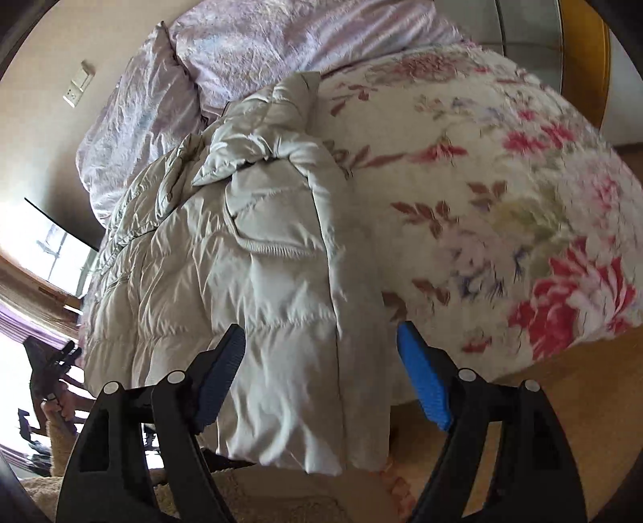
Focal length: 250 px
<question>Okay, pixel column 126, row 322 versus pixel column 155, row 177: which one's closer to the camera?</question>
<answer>pixel column 126, row 322</answer>
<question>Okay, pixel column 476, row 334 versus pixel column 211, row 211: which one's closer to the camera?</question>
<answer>pixel column 476, row 334</answer>
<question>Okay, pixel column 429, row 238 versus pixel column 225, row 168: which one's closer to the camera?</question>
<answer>pixel column 429, row 238</answer>
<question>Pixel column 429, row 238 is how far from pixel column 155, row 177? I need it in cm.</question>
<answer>40.7</answer>
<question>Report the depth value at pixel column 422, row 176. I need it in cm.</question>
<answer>19.4</answer>
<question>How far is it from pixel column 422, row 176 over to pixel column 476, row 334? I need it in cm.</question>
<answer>13.7</answer>
